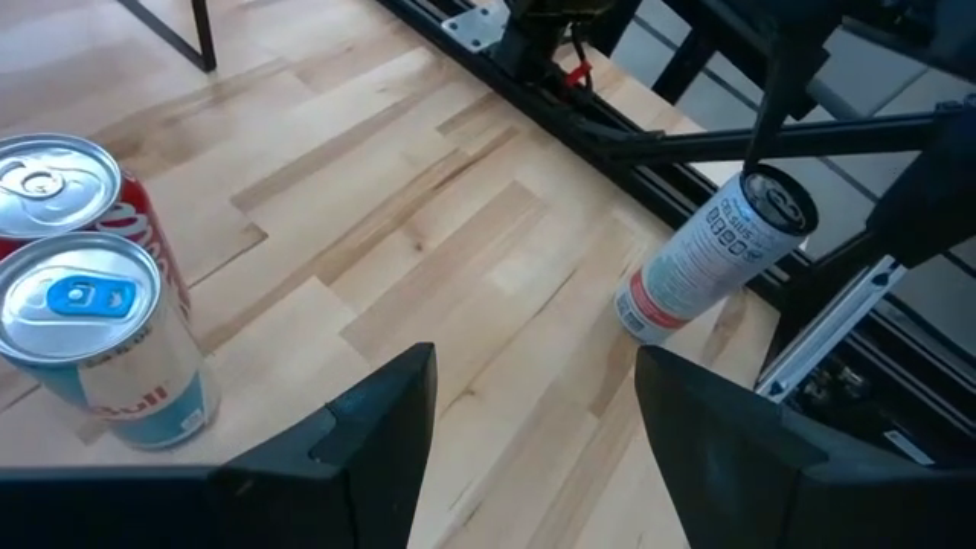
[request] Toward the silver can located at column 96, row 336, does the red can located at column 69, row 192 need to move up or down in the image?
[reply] down
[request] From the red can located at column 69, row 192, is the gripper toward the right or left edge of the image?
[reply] right
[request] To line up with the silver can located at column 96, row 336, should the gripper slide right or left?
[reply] left
